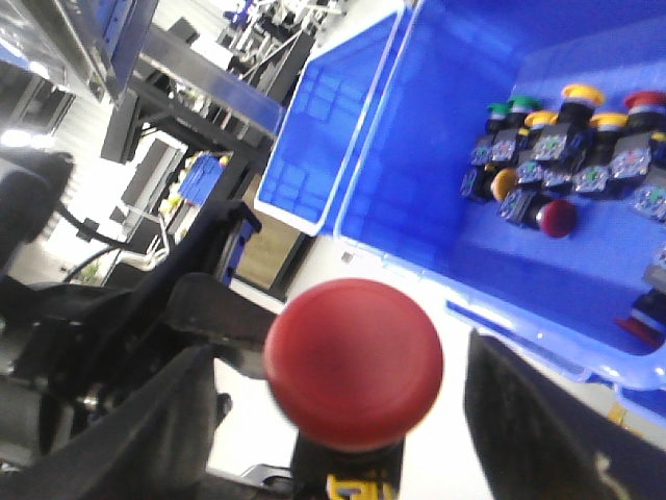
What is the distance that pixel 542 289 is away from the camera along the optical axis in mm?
502

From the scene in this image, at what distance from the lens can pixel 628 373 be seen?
0.236 meters

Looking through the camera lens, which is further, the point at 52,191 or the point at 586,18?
the point at 586,18

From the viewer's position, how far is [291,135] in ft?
3.453

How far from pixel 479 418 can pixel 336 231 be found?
0.486m

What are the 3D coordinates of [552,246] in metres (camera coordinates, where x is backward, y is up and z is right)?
(-0.509, -0.007, 0.214)

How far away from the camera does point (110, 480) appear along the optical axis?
0.223 ft

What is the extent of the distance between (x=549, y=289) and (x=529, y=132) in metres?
0.177

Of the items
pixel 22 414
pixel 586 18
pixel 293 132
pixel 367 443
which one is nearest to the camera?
pixel 367 443

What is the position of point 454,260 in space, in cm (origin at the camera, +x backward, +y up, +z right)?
(-64.2, -2.7, 14.8)

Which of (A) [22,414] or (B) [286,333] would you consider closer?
(B) [286,333]

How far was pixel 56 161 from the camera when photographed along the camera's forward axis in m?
0.161

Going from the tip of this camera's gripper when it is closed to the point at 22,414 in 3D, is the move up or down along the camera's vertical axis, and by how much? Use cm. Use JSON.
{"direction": "down", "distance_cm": 2.1}

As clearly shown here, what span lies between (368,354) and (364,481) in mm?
58

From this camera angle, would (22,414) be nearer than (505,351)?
No

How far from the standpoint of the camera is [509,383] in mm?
92

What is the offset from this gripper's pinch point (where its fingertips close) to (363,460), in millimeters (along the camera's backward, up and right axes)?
(-23, -29, 7)

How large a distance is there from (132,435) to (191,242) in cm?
10.9

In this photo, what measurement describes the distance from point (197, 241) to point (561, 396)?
0.131m

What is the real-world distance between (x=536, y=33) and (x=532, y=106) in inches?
3.85

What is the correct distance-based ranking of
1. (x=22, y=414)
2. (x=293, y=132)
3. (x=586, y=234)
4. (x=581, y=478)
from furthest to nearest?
(x=293, y=132)
(x=586, y=234)
(x=22, y=414)
(x=581, y=478)

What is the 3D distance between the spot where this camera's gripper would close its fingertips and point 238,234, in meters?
0.088

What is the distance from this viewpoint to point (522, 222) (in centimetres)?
53.1

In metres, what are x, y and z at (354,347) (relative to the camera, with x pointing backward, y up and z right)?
(-0.101, -0.021, 0.004)

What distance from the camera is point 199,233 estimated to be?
0.592 feet

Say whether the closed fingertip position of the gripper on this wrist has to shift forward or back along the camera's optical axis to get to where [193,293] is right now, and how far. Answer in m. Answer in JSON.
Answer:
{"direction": "forward", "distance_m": 0.070}

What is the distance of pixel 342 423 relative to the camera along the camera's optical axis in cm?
9.4
